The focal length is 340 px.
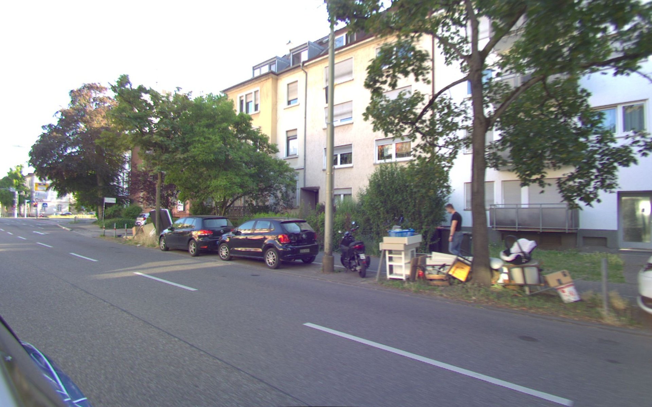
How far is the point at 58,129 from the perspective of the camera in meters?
40.0

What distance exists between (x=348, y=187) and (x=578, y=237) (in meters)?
11.9

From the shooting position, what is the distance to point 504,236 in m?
15.8

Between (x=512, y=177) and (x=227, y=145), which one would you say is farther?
(x=227, y=145)

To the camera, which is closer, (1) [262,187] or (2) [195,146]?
(2) [195,146]

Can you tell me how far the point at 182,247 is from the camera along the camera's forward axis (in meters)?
13.0

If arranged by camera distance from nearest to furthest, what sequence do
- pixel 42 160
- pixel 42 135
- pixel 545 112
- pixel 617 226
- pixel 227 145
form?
pixel 545 112, pixel 617 226, pixel 227 145, pixel 42 160, pixel 42 135

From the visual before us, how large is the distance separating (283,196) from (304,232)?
1115cm

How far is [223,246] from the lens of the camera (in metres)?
11.4

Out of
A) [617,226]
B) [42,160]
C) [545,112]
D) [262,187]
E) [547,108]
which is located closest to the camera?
[547,108]

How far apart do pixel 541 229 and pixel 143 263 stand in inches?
578

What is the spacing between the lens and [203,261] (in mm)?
11750

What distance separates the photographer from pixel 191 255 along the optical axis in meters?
12.3

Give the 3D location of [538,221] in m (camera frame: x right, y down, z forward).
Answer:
(8.74, 0.76, 13.64)

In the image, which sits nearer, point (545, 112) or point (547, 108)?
point (547, 108)

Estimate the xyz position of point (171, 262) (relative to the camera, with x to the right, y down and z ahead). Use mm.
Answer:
(-4852, 1898, 11033)

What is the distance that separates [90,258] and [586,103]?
14.8 meters

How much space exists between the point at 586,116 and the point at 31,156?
4709 cm

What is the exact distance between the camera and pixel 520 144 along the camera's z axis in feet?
26.2

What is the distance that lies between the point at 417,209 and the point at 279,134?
16.9 m

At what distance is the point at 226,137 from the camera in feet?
57.3

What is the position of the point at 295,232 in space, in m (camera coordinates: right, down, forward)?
(-0.73, 0.86, 9.81)

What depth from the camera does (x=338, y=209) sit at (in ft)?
63.0
